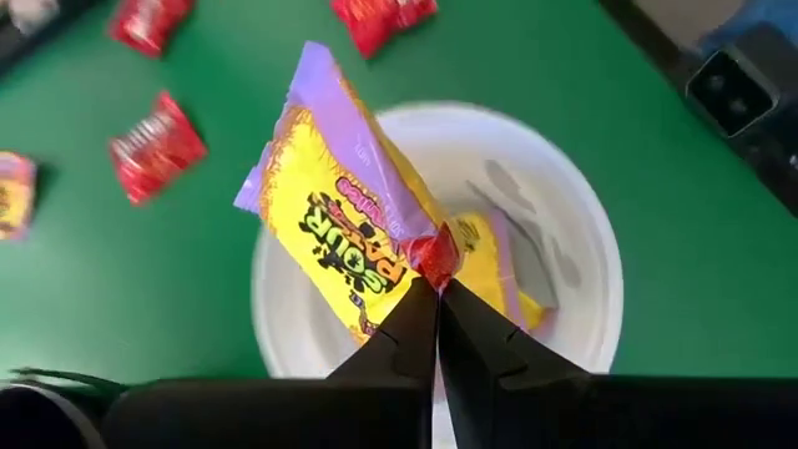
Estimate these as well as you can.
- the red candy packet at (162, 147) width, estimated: 0.081 m
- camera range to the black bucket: 0.228 m
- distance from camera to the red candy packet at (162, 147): 0.349 m
